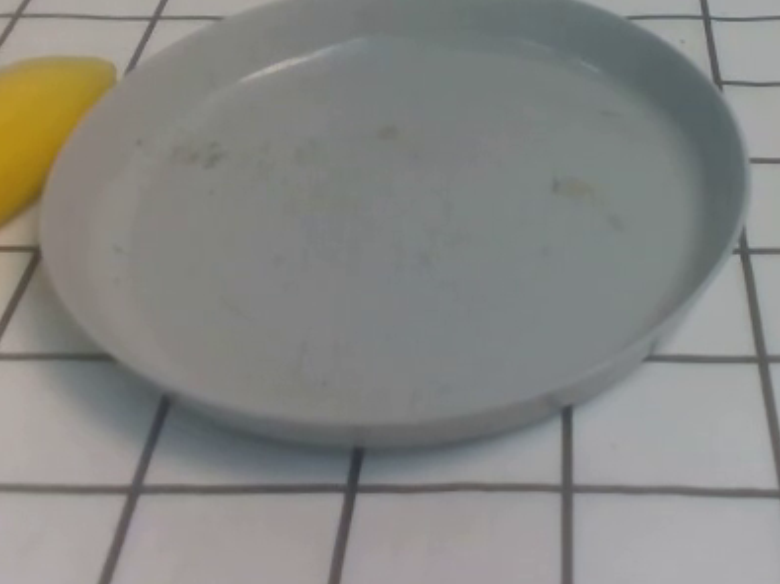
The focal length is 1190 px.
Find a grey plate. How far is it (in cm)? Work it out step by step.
Pixel: (391, 221)
Edge pixels: (40, 214), (743, 214)
Apparent size = 743 - 40 = 703 px
True size ≈ 19.2 cm
Depth = focal length × true size / apparent size = 1190 × 19.2 / 703 = 32.5 cm
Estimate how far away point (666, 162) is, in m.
0.37
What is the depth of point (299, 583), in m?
0.26
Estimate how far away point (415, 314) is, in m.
0.32
